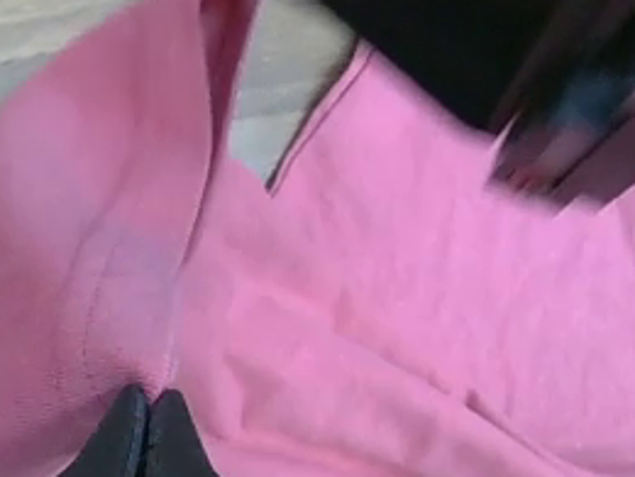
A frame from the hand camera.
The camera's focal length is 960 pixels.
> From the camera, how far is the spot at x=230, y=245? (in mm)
about 346 millimetres
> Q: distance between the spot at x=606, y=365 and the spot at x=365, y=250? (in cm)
about 15.1 centimetres
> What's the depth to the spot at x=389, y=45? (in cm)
about 21.7 centimetres
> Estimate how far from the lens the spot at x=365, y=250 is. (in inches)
about 15.2 inches
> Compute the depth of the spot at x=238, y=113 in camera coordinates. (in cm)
about 35.9 centimetres
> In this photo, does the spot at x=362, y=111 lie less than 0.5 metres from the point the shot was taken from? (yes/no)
yes
